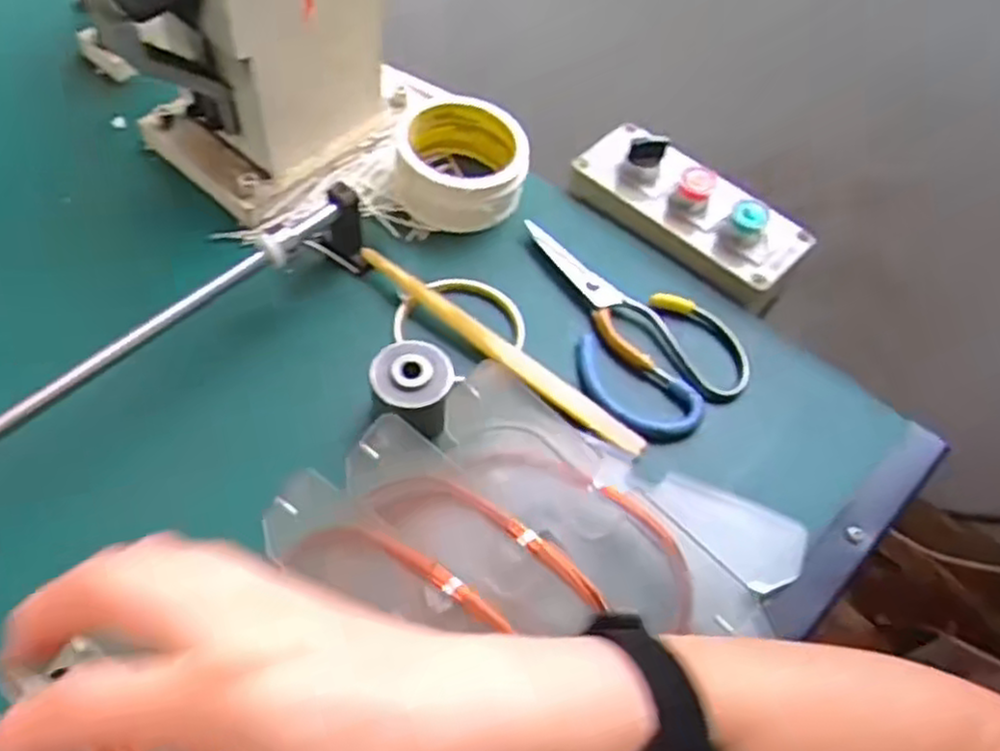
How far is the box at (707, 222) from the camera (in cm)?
55.1
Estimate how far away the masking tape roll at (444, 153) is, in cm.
55.0
